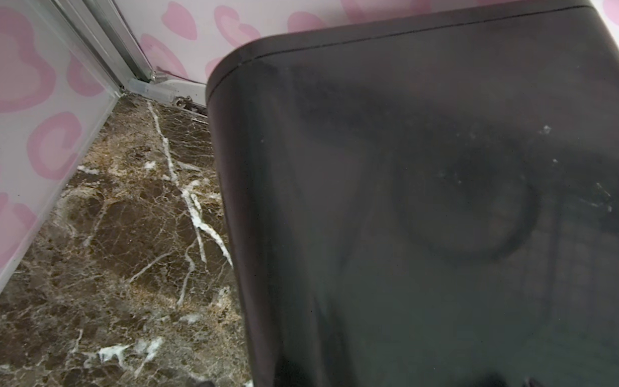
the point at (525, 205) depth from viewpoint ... 111 mm
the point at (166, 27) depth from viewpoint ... 335 mm
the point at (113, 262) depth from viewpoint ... 299 mm
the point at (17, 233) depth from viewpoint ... 315 mm
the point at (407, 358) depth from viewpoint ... 92 mm
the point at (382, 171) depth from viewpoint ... 117 mm
